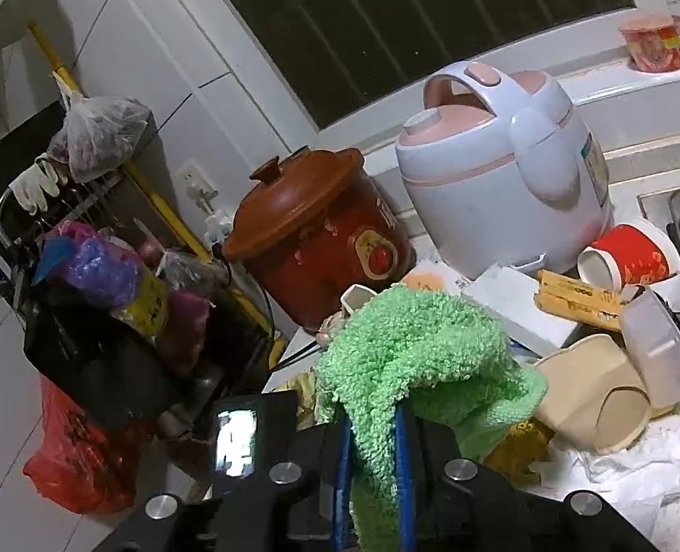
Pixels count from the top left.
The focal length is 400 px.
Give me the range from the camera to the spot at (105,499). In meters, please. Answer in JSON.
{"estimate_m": 0.913}
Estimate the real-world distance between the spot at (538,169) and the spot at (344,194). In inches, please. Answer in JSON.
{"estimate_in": 9.8}
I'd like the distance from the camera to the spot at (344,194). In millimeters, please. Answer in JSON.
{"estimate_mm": 490}
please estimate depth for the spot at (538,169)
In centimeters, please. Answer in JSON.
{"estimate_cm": 29.7}
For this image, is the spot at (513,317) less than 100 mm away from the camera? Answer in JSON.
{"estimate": false}
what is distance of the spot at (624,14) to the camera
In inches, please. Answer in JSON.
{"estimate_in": 14.5}
